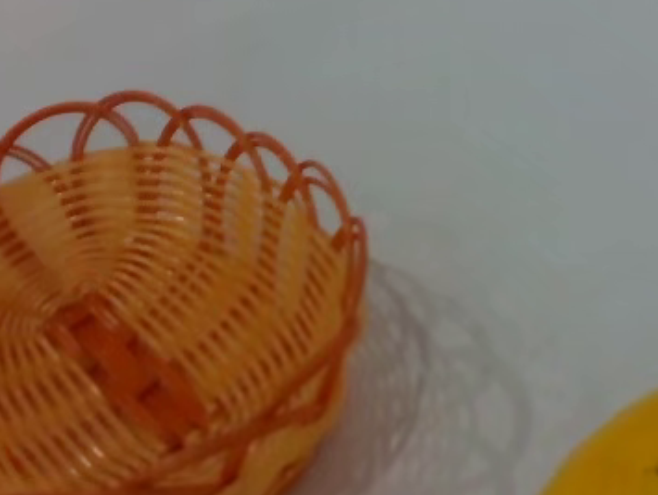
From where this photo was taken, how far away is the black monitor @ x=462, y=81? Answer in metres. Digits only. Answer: no black monitor visible
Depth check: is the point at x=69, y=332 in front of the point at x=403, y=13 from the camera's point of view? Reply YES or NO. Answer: YES
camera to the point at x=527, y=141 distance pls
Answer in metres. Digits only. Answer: 0.367
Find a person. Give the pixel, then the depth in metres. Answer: no person visible
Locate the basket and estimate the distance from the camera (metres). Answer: x=102, y=321, 0.343 m
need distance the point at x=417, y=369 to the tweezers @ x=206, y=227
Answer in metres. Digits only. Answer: not in view
